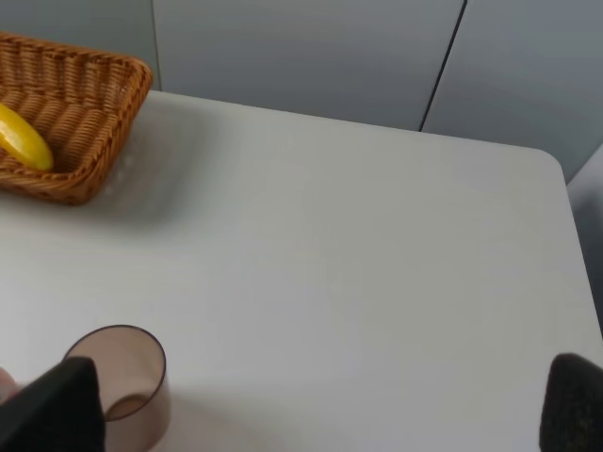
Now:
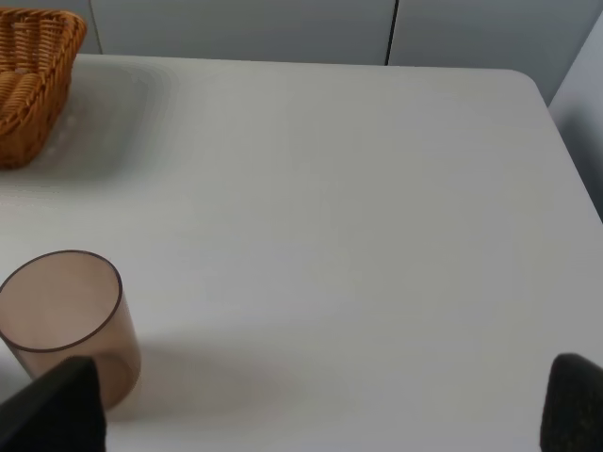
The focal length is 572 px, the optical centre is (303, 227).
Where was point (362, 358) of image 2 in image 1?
[360, 432]
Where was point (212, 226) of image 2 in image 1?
[244, 284]
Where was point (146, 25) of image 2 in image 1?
[203, 59]
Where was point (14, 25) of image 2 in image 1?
[86, 65]
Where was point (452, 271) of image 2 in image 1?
[452, 357]
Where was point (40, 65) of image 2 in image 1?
[106, 102]
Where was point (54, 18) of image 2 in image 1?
[123, 64]
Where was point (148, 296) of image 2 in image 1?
[182, 347]
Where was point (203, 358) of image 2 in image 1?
[223, 413]
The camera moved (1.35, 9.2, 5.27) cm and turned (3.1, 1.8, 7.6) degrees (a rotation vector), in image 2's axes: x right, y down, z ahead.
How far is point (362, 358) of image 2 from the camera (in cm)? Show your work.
In image 1: (360, 432)
Lens distortion: small
Corrected for the turn = (360, 432) rotated by (-3.1, -1.8, -7.6) degrees = (372, 458)
Disparity in y = 458 - 358 = 100 px
Pixels from centre = 458 - 227 = 231 px
Depth = (focal length * move down - pixels from centre * move ahead) / disparity = (572 * 9.2 - 231 * 5.27) / 100 = (5262.4 - 1217.37) / 100 = 4045.03 / 100 = 40.5 cm
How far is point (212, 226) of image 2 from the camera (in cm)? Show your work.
In image 1: (244, 284)
Lens distortion: small
Corrected for the turn = (244, 284) rotated by (-3.1, -1.8, -7.6) degrees = (236, 324)
Disparity in y = 324 - 226 = 98 px
Pixels from centre = 324 - 227 = 97 px
Depth = (focal length * move down - pixels from centre * move ahead) / disparity = (572 * 9.2 - 97 * 5.27) / 98 = (5262.4 - 511.19) / 98 = 4751.21 / 98 = 48.5 cm
